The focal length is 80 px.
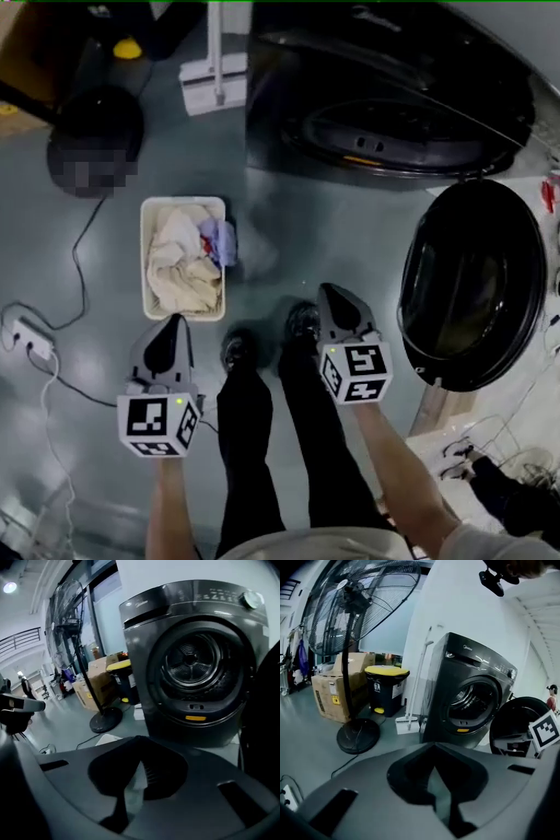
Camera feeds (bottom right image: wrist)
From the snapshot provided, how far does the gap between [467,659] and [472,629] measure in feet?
3.365

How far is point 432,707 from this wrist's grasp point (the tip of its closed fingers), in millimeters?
356

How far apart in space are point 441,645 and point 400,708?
101.3 cm

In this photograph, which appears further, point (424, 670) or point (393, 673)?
point (424, 670)

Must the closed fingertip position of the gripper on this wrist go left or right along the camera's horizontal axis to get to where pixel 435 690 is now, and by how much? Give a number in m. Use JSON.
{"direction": "right", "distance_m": 0.051}

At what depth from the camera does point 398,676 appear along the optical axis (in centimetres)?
84.2

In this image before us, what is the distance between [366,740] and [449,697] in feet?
2.402

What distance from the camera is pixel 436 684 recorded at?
0.406 meters

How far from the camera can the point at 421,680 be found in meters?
0.940

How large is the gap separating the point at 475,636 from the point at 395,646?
1221 mm

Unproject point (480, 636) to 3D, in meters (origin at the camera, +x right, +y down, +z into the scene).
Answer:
(0.834, -0.927, 0.814)

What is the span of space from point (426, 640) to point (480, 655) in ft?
1.322

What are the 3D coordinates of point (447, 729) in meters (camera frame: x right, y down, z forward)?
(0.189, 0.211, 0.535)

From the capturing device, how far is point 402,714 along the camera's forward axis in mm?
1110

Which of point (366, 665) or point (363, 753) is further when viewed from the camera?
point (366, 665)

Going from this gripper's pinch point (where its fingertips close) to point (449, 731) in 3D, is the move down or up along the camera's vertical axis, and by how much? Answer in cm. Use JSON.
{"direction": "down", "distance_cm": 17.3}

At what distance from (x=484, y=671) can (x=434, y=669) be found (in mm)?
291

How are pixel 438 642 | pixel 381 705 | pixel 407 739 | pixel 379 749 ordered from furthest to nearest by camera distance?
pixel 381 705 → pixel 407 739 → pixel 379 749 → pixel 438 642

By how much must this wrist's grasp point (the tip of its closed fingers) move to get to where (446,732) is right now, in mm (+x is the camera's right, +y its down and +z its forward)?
(164, 180, 438)

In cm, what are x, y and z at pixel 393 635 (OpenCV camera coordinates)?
(-45.4, -104.0, 115.0)

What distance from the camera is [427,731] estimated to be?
21.33 inches

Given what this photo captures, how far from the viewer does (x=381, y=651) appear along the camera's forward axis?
126.6 centimetres

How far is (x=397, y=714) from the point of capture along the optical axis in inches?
42.48

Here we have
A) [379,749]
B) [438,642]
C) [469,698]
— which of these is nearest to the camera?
[438,642]

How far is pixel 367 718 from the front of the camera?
0.905m

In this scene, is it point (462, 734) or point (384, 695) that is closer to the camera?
point (462, 734)

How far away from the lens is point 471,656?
319 millimetres
